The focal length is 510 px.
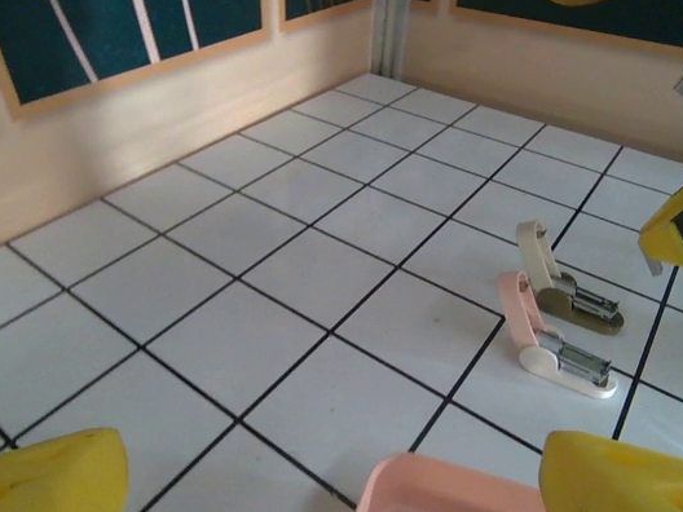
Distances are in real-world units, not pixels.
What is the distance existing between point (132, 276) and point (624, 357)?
0.398 m

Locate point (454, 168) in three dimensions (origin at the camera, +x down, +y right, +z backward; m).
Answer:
(-0.102, 0.132, -0.604)

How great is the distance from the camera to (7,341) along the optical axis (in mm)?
370

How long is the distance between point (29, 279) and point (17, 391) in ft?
0.393

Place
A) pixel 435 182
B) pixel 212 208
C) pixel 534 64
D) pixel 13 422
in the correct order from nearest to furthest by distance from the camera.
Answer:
pixel 13 422 → pixel 212 208 → pixel 435 182 → pixel 534 64

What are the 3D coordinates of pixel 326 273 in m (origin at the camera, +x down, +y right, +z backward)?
(0.015, -0.013, -0.447)

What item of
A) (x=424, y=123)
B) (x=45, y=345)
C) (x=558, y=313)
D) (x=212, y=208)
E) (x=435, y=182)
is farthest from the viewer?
(x=424, y=123)

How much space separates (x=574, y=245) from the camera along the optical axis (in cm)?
49.6

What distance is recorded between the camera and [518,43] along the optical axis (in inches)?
29.47

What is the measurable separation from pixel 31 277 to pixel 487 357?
379mm

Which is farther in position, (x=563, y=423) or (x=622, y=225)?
(x=622, y=225)

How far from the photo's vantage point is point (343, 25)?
0.762 meters

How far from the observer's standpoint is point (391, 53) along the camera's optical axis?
84.7cm

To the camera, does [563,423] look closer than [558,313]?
Yes

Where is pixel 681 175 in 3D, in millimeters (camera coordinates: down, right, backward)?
(-95, 401, -614)

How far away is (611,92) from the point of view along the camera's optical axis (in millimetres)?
704

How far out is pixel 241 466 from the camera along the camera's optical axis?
30.4 cm

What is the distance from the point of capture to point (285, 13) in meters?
0.654

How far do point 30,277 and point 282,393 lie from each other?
0.250 meters

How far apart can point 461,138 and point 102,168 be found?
42.8cm

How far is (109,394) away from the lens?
1.109ft

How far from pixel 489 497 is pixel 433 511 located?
0.036 metres

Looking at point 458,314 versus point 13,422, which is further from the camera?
point 458,314
